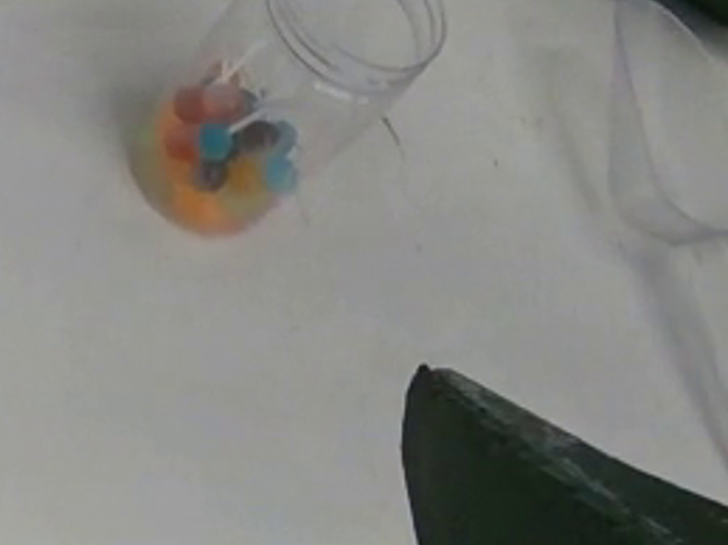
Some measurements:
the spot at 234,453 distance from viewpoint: 45 centimeters
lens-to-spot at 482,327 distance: 54 centimeters
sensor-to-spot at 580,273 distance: 59 centimeters
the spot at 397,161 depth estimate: 56 centimeters
